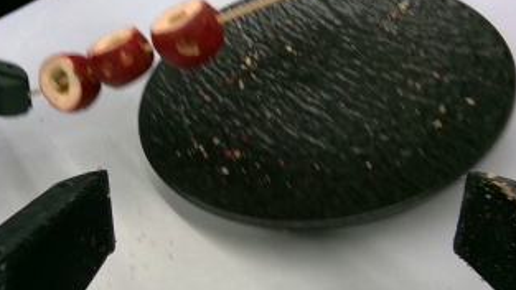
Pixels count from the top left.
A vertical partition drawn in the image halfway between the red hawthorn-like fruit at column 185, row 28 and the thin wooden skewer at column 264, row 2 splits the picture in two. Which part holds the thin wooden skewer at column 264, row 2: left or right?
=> right
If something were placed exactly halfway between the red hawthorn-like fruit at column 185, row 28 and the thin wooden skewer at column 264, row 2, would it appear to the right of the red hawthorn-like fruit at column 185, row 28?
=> yes
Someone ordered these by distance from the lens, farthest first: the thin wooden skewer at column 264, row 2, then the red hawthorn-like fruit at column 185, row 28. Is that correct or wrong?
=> correct
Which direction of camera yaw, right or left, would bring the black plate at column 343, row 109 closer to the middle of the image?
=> right
